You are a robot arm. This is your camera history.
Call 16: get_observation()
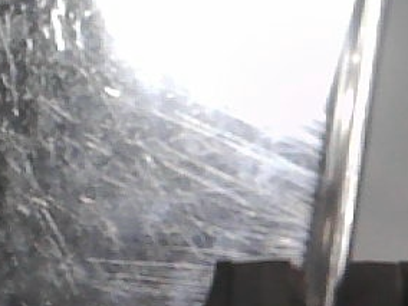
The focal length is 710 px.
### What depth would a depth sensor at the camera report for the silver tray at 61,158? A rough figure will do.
Around 173 mm.

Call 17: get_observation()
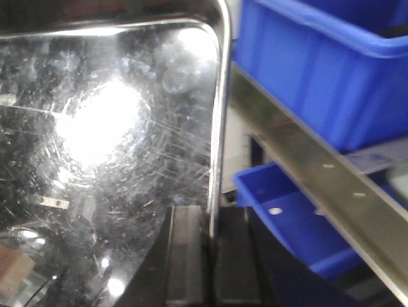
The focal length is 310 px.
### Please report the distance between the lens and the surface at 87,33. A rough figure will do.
The surface at 87,33 sits about 178 mm away.

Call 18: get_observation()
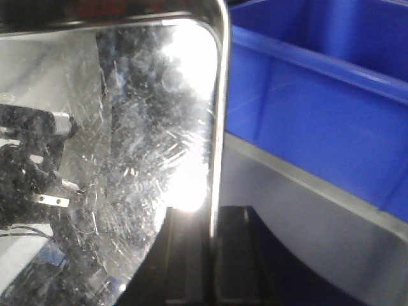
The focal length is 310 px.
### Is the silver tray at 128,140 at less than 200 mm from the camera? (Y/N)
Y

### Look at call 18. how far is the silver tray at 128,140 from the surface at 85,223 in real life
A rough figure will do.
Roughly 48 mm.

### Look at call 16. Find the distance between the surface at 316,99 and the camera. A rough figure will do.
It's about 167 mm away.

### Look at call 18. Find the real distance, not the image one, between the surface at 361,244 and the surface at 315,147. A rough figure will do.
I get 123 mm.

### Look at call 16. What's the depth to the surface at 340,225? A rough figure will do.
Its depth is about 142 mm.

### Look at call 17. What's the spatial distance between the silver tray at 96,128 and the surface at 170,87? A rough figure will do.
Approximately 46 mm.

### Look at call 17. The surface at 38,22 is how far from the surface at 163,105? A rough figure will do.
It comes to 86 mm.

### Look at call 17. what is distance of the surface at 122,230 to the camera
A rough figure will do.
It's roughly 168 mm from the lens.

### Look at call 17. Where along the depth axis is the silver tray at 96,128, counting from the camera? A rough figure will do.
I'd estimate 169 mm.

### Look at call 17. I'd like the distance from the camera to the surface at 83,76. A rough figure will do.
The surface at 83,76 sits about 172 mm away.

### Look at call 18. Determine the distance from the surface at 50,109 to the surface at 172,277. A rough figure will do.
Looks like 125 mm.

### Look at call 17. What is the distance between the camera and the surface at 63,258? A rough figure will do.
Close to 168 mm.

